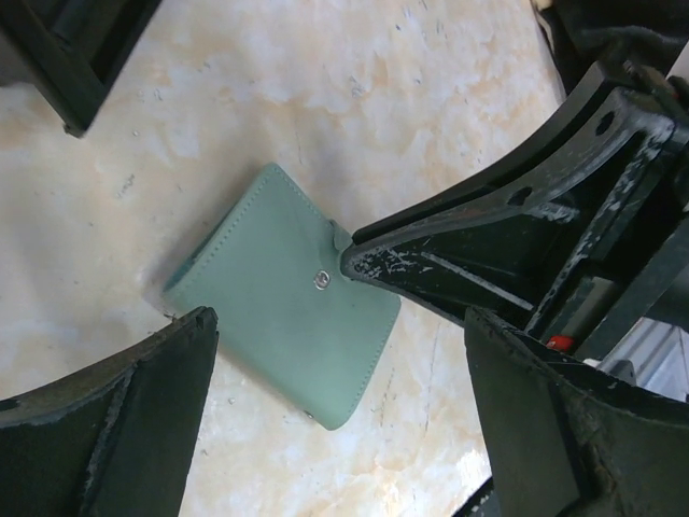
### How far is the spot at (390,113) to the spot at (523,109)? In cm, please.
17 centimetres

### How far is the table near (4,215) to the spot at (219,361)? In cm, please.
9 centimetres

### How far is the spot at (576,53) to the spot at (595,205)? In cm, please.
35 centimetres

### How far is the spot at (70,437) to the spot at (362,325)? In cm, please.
17 centimetres

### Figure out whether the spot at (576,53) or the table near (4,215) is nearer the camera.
the table near (4,215)

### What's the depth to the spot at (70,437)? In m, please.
0.07 metres

